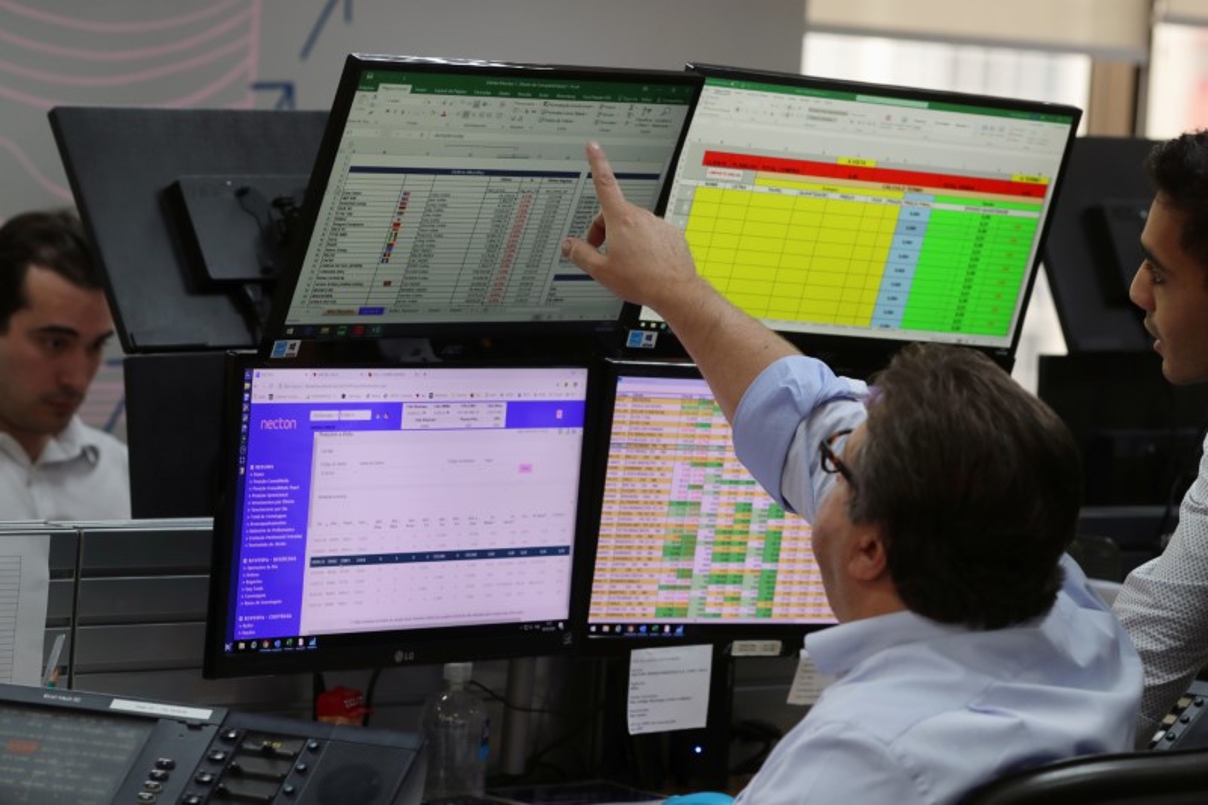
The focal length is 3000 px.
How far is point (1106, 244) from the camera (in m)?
3.638
